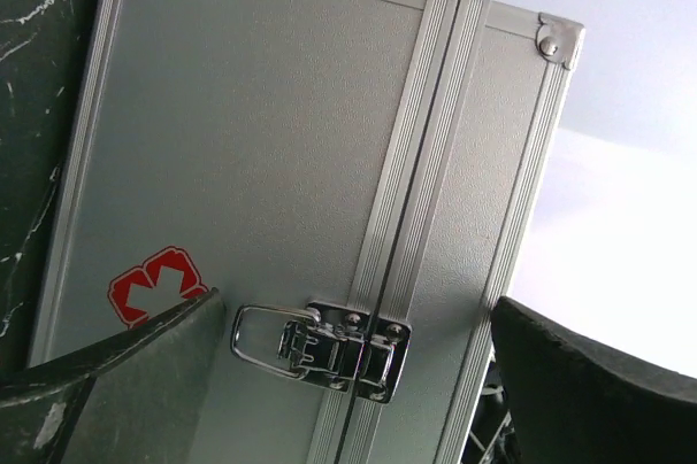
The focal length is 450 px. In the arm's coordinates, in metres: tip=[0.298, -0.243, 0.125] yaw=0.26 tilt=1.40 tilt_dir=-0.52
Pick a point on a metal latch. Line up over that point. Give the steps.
Metal latch: at (330, 352)
Spot straight below the gripper: (319, 295)
Error right in the image ≈ -0.016 m (measured parallel to the ground, though from here the point appears right of the landing spot)
Error up in the image ≈ 0.004 m
Image right, in the arm's axes = (cos(yaw), sin(yaw)) = (cos(0.26), sin(0.26)) = (0.966, 0.257)
Image up, in the arm's axes = (-sin(yaw), cos(yaw)) = (-0.257, 0.966)
Move = error right × image right + error up × image up = -0.016 × (0.966, 0.257) + 0.004 × (-0.257, 0.966) = (-0.016, 0.000) m
New position = tip + move = (0.298, -0.243) + (-0.016, 0.000) = (0.282, -0.243) m
Length of the move = √((-0.016)² + 0.000²) = 0.016 m
Lined up before moving (within 0.02 m)? 0.016 < 0.02, so yes
